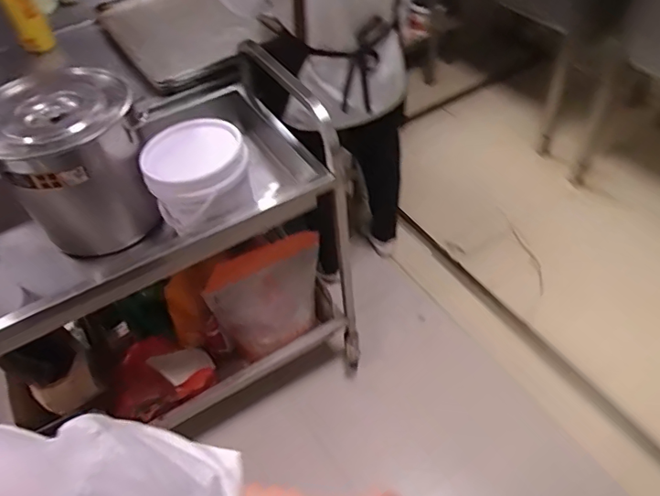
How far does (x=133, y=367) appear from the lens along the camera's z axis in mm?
1376

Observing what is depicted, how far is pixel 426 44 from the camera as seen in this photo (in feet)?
8.125

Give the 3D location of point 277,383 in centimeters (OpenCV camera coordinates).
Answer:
(-16.2, 42.0, 159.6)

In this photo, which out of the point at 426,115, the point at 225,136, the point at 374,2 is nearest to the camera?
the point at 225,136

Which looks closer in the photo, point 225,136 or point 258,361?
point 225,136

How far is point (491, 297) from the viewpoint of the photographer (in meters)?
1.903

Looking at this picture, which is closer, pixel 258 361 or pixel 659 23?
pixel 258 361

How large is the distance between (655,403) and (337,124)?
4.240ft

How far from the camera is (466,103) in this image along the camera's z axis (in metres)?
2.672

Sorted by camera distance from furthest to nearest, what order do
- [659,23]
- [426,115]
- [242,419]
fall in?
[426,115]
[659,23]
[242,419]

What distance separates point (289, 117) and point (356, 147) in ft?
1.560

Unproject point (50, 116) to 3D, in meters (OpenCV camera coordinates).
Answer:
(-0.513, -0.241, 0.948)

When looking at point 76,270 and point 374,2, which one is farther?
point 374,2

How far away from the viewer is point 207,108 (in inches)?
53.25

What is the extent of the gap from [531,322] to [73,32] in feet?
5.732

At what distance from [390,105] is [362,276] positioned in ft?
2.079

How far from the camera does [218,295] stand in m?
1.312

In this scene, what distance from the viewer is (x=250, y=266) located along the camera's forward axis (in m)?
1.291

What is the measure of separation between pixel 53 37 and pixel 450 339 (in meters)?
1.500

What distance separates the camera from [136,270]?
968mm

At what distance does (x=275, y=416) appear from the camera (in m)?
1.620

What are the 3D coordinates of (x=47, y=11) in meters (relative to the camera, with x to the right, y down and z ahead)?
(-0.758, -0.635, 1.387)

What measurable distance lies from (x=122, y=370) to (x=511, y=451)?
1039 millimetres
